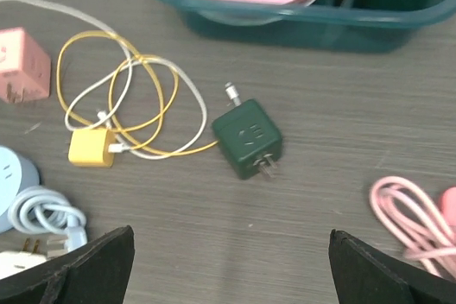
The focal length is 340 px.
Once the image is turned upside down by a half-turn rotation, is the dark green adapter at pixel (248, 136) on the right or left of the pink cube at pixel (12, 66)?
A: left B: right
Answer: A
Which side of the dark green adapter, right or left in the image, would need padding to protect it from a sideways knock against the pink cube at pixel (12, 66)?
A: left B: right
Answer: A
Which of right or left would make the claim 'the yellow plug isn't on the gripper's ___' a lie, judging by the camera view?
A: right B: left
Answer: B
